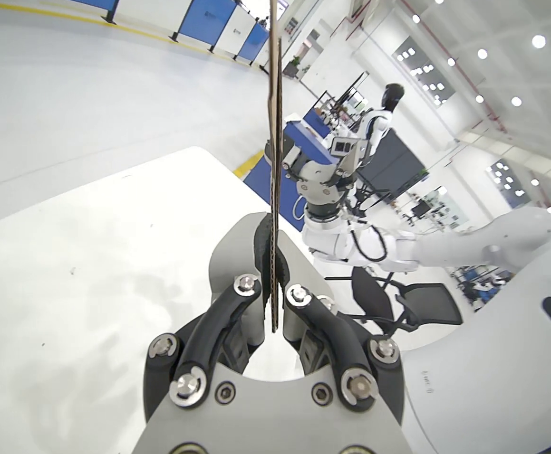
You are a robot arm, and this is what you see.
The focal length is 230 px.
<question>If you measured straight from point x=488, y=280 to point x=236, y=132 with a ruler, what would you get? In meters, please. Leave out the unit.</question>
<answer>6.4</answer>
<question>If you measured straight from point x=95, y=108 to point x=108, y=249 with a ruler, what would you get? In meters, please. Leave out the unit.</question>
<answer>1.8</answer>
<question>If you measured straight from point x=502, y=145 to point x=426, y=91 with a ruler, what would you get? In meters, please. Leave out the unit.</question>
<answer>2.3</answer>
